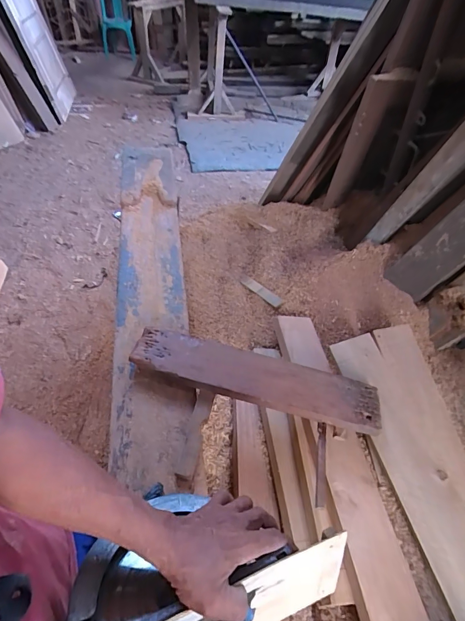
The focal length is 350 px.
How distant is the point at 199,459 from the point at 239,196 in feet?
6.50

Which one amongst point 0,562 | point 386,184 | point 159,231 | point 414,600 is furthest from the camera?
point 386,184

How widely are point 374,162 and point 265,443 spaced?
3.283 ft

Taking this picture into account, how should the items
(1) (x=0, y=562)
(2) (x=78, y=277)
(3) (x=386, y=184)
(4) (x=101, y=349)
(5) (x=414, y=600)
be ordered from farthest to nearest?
(2) (x=78, y=277) > (4) (x=101, y=349) > (3) (x=386, y=184) > (5) (x=414, y=600) > (1) (x=0, y=562)

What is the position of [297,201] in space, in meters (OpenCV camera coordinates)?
(0.291, -0.485, 1.565)

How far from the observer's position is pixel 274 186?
1.63 meters

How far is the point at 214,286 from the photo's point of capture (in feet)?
3.85

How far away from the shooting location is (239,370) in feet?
2.45

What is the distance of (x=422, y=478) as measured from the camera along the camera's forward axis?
0.69m

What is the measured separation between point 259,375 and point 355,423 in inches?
8.41

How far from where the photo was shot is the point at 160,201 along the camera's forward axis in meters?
1.16

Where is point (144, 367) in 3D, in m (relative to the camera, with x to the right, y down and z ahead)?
(-0.193, 0.124, 0.767)

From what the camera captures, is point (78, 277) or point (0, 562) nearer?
point (0, 562)

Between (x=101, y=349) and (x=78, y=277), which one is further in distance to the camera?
(x=78, y=277)

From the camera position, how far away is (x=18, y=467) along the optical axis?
34.2 centimetres

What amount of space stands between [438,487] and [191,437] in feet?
1.59

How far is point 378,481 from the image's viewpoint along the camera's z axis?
73.1 cm

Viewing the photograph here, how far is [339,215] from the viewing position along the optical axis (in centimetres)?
142.3

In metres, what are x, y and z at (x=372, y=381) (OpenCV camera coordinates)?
(0.323, 0.163, 0.808)

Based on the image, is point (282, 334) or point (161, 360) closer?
point (161, 360)

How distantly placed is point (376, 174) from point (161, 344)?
3.283 ft

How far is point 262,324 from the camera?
104.1 cm

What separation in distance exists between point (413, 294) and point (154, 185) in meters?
0.88
